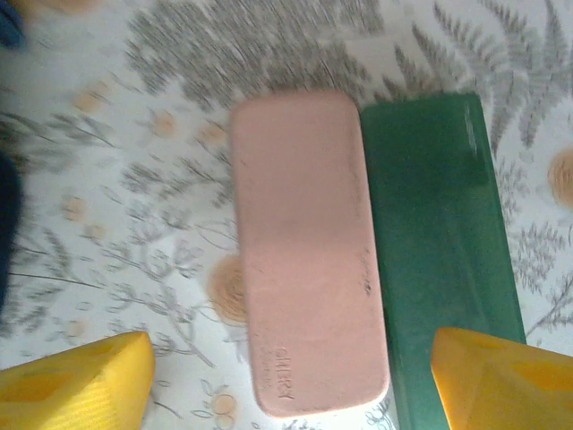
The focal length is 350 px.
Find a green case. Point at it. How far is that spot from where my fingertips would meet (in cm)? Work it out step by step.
Where the fingertips would meet: at (293, 347), depth ≈ 9.3 cm
Green case: at (444, 263), depth ≈ 18.1 cm
Forward = object depth − fingertip depth = 18.1 − 9.3 = 8.8 cm
Right of the fingertips ≈ 7.9 cm
Down from the fingertips ≈ -1.0 cm
Straight-line distance = √(forward² + right² + down²) = √(8.8² + 7.9² + (-1.0)²) = 11.9 cm
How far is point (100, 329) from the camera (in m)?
0.193
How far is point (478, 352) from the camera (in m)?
0.074
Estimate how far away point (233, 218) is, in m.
0.201
